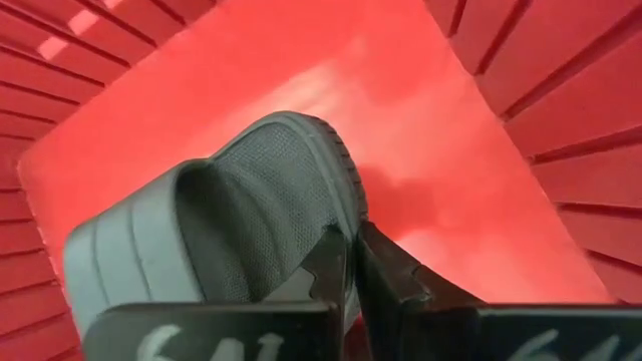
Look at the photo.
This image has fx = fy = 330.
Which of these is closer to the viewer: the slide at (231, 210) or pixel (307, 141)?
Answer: Pixel (307, 141)
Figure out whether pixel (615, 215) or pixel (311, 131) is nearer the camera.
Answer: Pixel (311, 131)
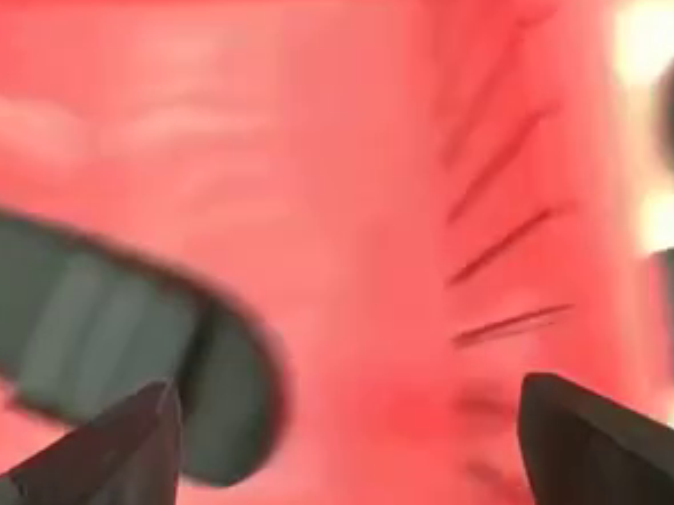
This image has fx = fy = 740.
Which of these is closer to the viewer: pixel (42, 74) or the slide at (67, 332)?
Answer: The slide at (67, 332)
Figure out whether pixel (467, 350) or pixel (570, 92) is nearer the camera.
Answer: Pixel (570, 92)
